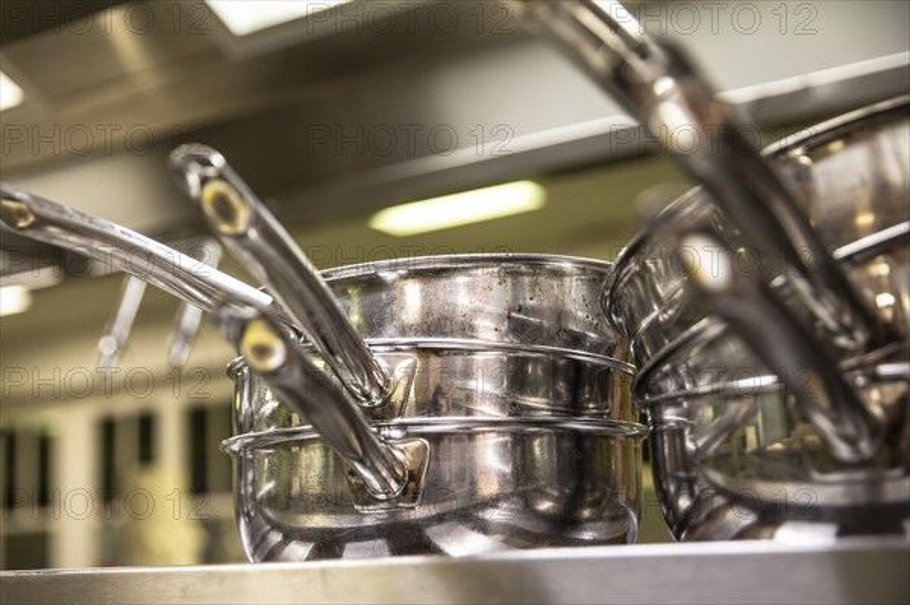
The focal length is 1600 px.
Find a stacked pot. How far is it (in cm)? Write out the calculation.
Pixel: (422, 396)
Endpoints: (217, 319), (636, 473)
Span in the image = √((636 − 217)² + (473 − 319)²) = 446 px
True span ≈ 22.1 cm
Distance from the camera = focal length × true span ÷ span in the image = 1600 × 22.1 ÷ 446 = 79.3 cm
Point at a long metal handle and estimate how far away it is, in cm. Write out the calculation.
Pixel: (279, 266)
Endpoints: (182, 147), (382, 399)
Span in the image = √((382 − 182)² + (399 − 147)²) = 322 px
True span ≈ 13.4 cm
Distance from the camera = focal length × true span ÷ span in the image = 1600 × 13.4 ÷ 322 = 66.6 cm
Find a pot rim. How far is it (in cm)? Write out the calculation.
Pixel: (442, 429)
Endpoints: (220, 445), (645, 426)
Span in the image = √((645 − 220)² + (445 − 426)²) = 425 px
True span ≈ 21.4 cm
Distance from the camera = focal length × true span ÷ span in the image = 1600 × 21.4 ÷ 425 = 80.6 cm
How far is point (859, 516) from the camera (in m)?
0.65
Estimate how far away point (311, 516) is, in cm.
79.7
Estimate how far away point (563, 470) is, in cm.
79.4
